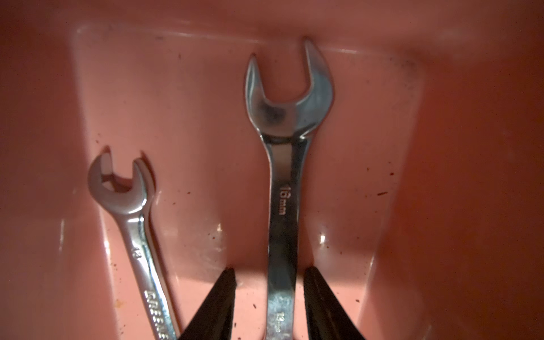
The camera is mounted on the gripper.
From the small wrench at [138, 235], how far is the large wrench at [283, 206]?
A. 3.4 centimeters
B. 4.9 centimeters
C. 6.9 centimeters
C
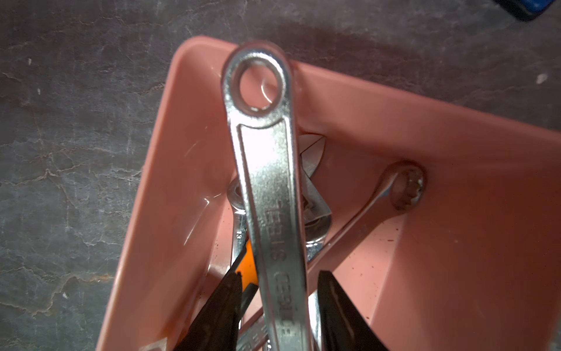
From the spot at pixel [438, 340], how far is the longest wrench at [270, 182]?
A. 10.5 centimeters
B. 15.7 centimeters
A
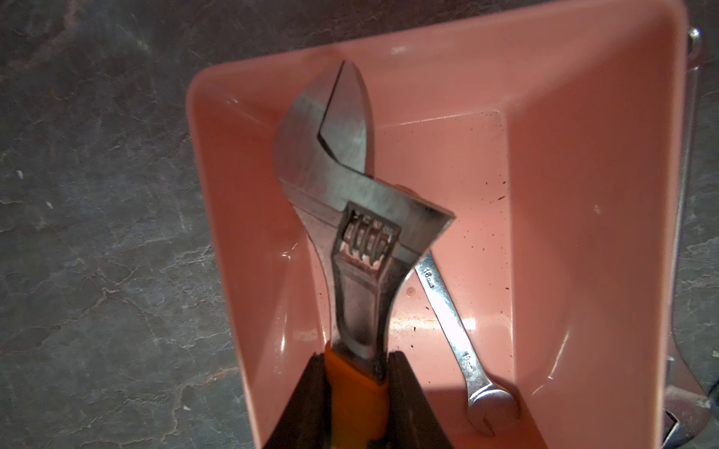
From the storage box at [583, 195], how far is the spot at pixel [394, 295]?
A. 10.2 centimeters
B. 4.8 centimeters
A
